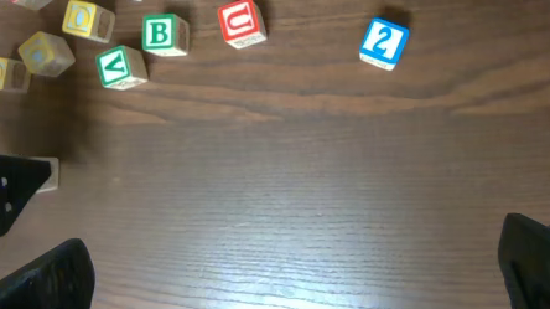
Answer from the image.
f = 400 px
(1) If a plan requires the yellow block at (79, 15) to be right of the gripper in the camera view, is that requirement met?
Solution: no
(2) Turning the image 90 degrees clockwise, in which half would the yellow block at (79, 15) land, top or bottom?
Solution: top
